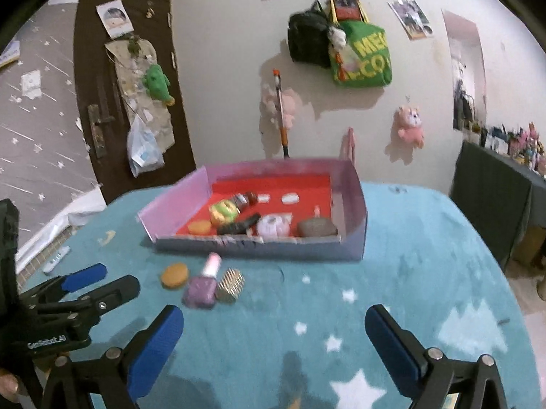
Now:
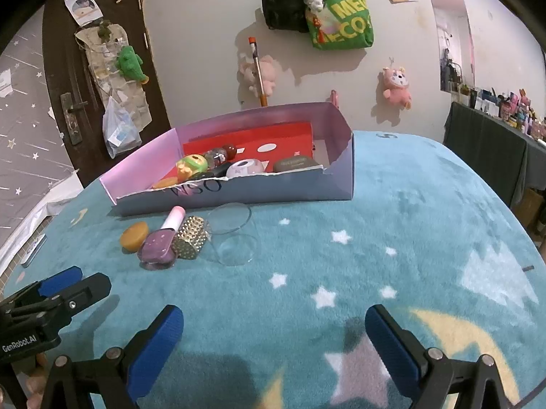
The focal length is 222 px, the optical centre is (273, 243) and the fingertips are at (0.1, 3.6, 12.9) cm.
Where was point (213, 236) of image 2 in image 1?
[247, 285]
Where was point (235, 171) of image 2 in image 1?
[265, 227]
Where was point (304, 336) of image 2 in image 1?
[317, 370]
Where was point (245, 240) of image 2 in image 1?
[274, 292]
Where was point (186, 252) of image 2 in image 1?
[227, 299]
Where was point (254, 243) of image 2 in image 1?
[281, 296]
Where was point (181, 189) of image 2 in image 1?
[221, 242]
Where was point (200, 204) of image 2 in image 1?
[234, 253]
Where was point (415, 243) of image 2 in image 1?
[406, 302]
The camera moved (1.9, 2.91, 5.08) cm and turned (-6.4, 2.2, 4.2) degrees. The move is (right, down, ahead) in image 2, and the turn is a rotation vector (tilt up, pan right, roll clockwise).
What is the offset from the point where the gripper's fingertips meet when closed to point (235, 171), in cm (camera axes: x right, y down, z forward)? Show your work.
Match in image 1: (265, 227)
Lens distortion: too large to triangulate
Estimated depth ≈ 24.2 cm
Right of the camera ≈ -4.3 cm
Down from the camera ≈ -8.3 cm
Offset = (right, down, depth) − fingertips = (-4.3, -8.3, 24.2) − (0.1, 3.6, 12.9) = (-4.4, -11.9, 11.3) cm
Would closing now pinch that exact spot? no
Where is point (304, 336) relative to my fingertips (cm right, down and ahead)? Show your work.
Match in image 1: (317, 370)
Lens distortion: too large to triangulate
Estimated depth ≈ 11.8 cm
Right of the camera ≈ 1.8 cm
Down from the camera ≈ 5.4 cm
Offset = (right, down, depth) − fingertips = (1.8, 5.4, 11.8) − (0.1, 3.6, 12.9) = (1.7, 1.8, -1.1) cm
Would closing now pinch that exact spot? maybe
